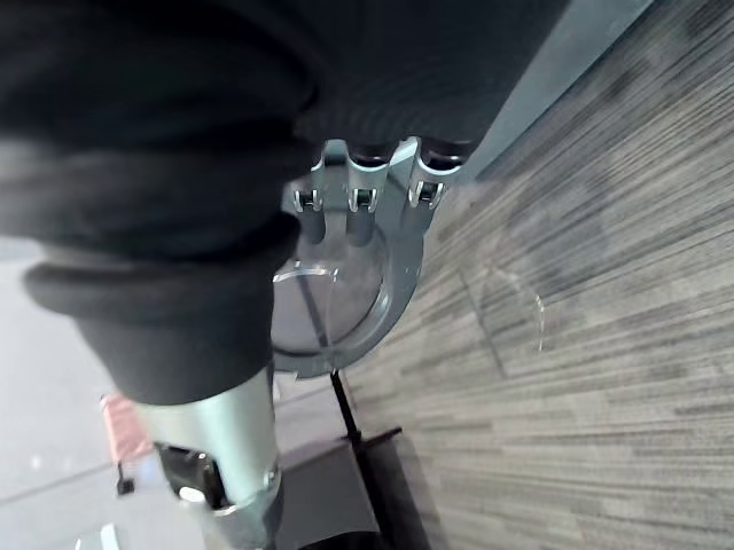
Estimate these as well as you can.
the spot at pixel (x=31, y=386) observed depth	1296 mm
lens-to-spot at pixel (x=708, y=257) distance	505 mm
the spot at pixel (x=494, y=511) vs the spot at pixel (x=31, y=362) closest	the spot at pixel (x=494, y=511)
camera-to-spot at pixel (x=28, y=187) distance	42 mm
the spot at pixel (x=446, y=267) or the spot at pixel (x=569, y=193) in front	the spot at pixel (x=569, y=193)
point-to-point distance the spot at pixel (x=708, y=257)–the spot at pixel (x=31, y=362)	1983 mm
